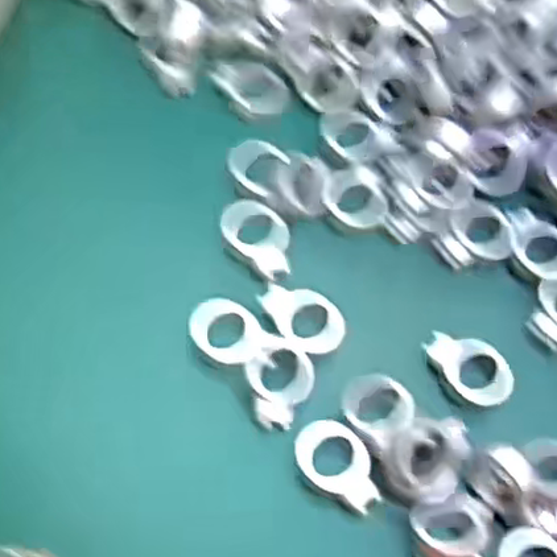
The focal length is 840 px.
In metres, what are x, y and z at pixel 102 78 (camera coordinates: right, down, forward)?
(-0.085, -0.095, 0.404)

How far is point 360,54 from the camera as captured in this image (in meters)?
0.41

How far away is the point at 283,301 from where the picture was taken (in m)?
0.35

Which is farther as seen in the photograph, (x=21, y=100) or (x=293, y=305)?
(x=21, y=100)

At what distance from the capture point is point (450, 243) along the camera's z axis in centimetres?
37.5

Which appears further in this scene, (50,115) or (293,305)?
(50,115)

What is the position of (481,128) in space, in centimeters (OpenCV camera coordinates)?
(9.1, -6.7, 38.7)

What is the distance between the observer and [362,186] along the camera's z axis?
0.38m

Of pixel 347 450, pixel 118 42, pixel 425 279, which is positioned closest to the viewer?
pixel 347 450

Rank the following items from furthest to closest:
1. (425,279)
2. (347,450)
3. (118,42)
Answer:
(118,42) > (425,279) > (347,450)

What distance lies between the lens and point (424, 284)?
370mm

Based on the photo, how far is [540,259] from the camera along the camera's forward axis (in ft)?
1.25

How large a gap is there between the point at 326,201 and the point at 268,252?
38 millimetres

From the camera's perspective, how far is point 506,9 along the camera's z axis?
41.0 centimetres

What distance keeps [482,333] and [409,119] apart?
0.377 ft

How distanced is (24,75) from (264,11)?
12.0cm

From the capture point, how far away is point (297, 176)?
378 millimetres

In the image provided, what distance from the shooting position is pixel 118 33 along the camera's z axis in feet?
1.36

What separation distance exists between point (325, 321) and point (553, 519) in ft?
0.38

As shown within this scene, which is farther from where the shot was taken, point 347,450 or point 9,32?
point 9,32

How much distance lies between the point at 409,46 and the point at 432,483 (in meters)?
0.21

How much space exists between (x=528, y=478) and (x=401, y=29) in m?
0.22

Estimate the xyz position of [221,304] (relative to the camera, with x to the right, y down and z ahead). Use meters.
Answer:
(-0.024, 0.011, 0.344)
